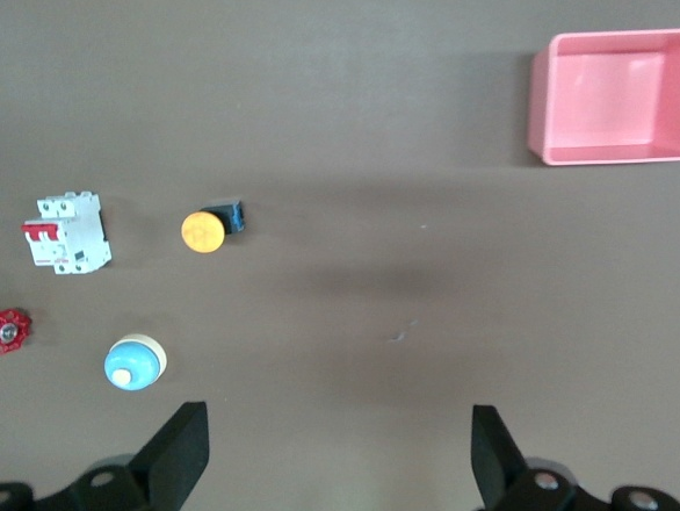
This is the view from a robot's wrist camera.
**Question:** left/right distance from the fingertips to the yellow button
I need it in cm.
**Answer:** left 14.6 cm

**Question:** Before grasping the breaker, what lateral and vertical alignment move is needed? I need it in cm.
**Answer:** left 28.5 cm / up 4.1 cm

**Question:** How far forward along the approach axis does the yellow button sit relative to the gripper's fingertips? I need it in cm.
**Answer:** 26.2 cm

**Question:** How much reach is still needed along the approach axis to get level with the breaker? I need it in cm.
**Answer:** 27.6 cm

